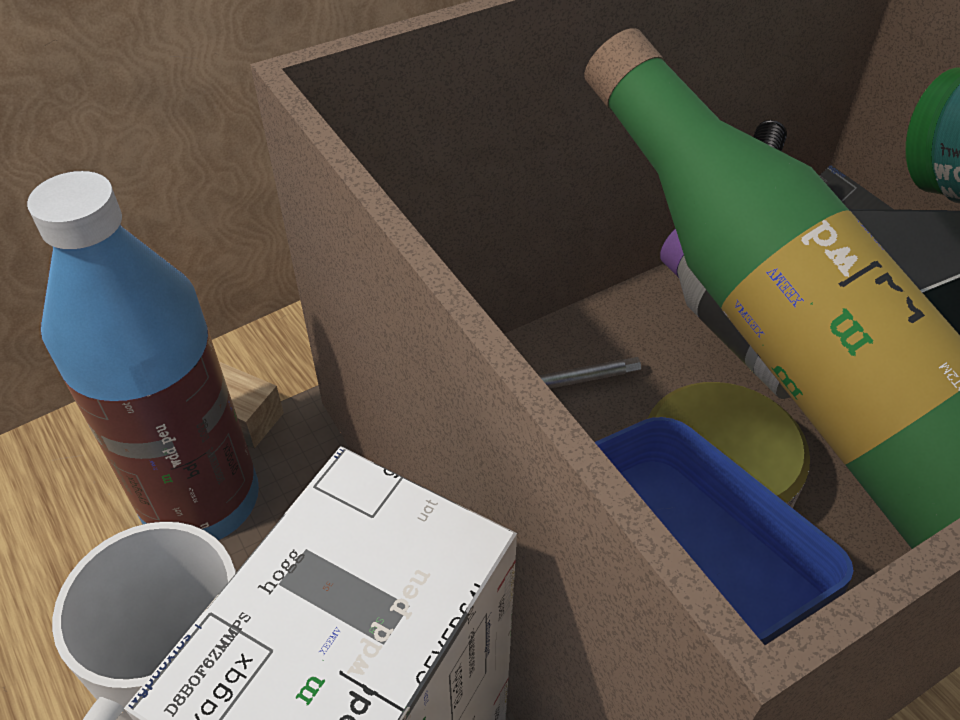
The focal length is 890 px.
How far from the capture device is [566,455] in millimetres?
234

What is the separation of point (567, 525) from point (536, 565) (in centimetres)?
4.4

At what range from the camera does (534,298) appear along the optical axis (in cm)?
55.1

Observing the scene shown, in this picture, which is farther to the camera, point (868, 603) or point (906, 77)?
point (906, 77)

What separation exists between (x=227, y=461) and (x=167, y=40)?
0.497 metres

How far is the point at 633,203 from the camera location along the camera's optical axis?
540mm

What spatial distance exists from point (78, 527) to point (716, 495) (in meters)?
0.329

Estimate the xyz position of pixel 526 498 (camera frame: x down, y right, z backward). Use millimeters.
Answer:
(42, 14, -273)

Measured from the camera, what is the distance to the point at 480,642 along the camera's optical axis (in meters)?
0.271

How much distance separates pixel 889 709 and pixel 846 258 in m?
0.195

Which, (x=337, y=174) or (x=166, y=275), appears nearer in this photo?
(x=337, y=174)

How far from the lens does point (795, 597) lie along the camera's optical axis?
38.3cm

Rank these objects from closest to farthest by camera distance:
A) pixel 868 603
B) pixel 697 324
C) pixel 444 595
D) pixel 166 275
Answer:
pixel 868 603 < pixel 444 595 < pixel 166 275 < pixel 697 324

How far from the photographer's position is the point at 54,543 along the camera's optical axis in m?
0.465

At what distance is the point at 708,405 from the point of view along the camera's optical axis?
477mm

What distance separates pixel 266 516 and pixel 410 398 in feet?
0.558

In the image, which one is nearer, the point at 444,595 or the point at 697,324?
the point at 444,595

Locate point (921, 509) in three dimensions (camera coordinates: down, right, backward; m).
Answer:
(0.051, 0.151, -0.306)

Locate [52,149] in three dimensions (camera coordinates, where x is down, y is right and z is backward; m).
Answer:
(-0.184, -0.374, -0.780)

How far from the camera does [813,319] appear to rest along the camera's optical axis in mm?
318

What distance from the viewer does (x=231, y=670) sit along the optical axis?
0.231 meters

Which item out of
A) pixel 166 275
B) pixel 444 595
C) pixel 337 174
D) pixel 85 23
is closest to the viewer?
pixel 444 595

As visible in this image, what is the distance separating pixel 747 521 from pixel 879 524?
10.4 cm
